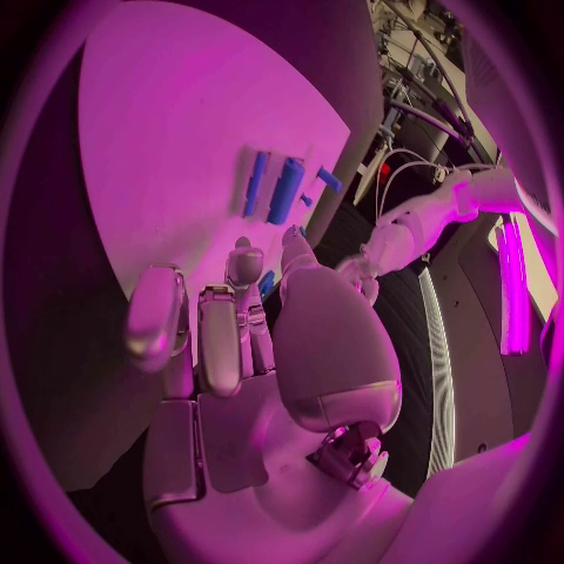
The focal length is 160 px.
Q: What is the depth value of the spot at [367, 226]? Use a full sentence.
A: The distance between the lens and the spot at [367, 226] is 2.248 meters.
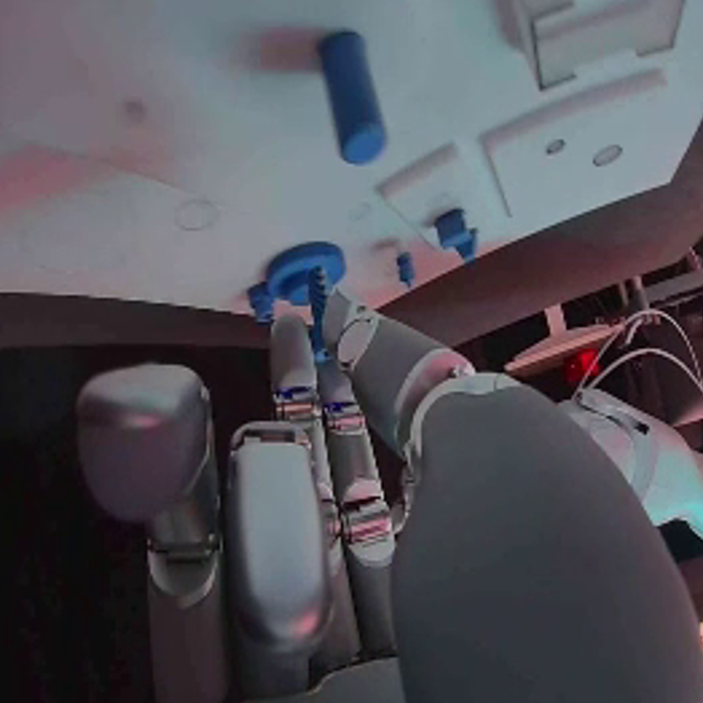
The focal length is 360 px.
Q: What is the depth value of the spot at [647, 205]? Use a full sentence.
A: The distance between the lens and the spot at [647, 205] is 0.301 meters.
